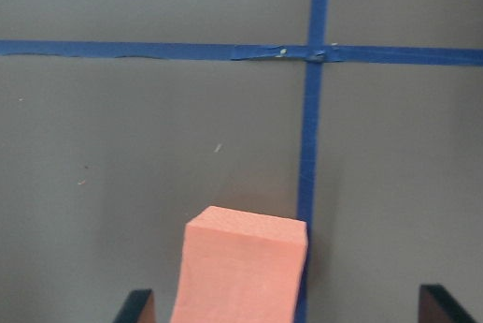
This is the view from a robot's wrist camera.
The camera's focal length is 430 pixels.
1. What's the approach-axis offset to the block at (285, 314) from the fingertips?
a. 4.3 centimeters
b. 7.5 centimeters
a. 4.3 centimeters
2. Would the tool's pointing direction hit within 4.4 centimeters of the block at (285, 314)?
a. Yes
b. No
a. Yes
